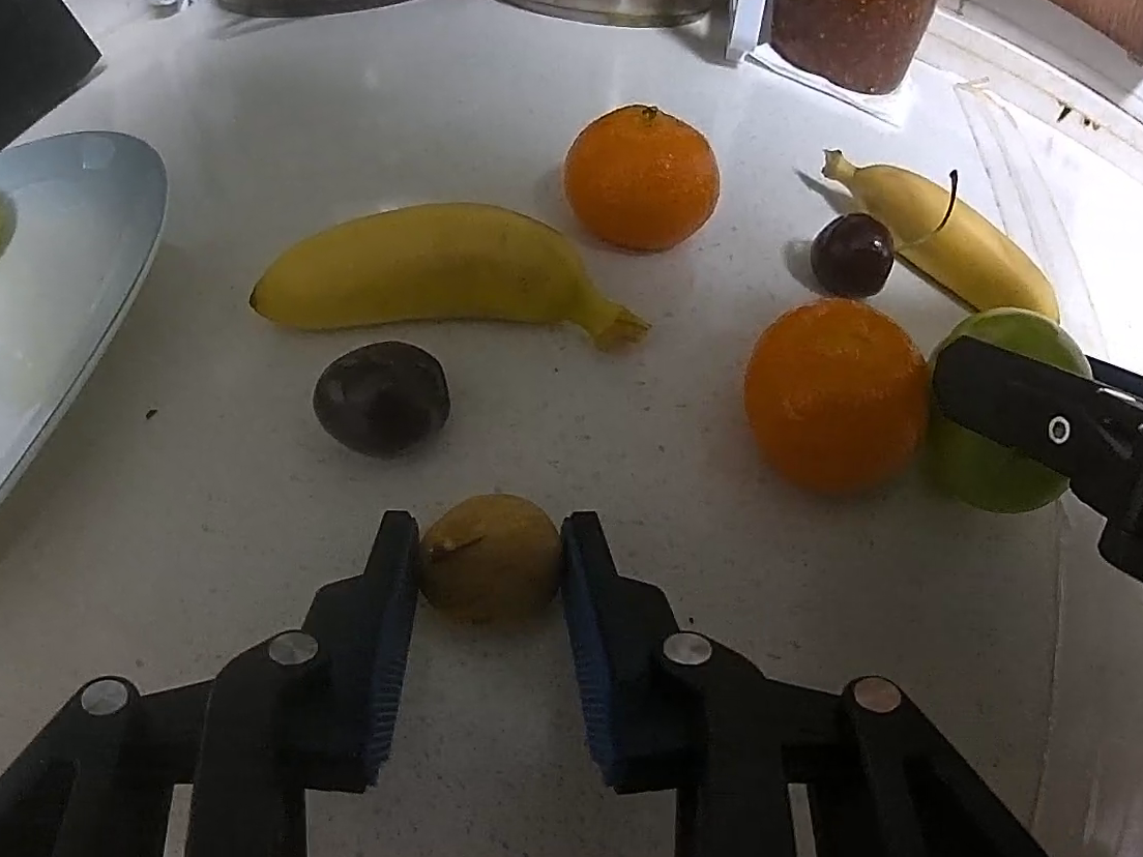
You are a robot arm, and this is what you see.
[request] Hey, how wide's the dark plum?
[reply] 1.1 in
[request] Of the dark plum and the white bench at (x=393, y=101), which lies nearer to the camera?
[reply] the dark plum
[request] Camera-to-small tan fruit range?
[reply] 4.2 in
